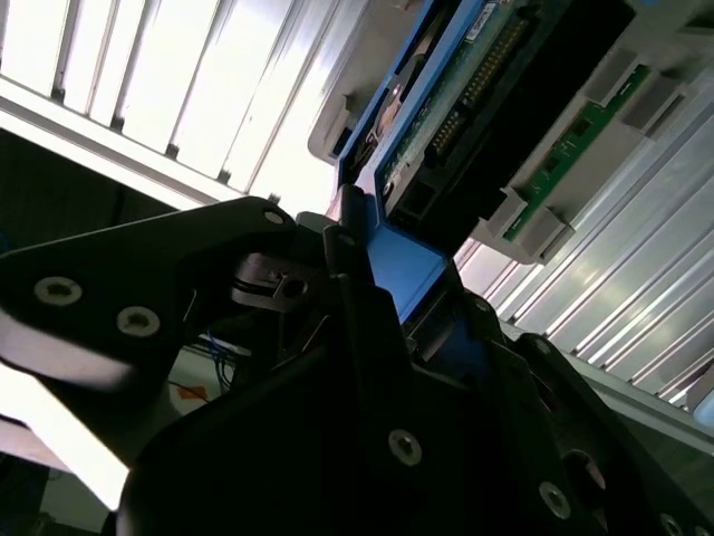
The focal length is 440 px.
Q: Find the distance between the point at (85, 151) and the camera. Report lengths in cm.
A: 31.4 cm
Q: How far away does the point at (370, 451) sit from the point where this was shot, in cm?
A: 6.2 cm
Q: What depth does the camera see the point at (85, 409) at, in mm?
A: 65 mm
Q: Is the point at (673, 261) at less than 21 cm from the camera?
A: Nope
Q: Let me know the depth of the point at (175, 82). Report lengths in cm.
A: 29.4 cm
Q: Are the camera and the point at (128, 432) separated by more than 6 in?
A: Nope
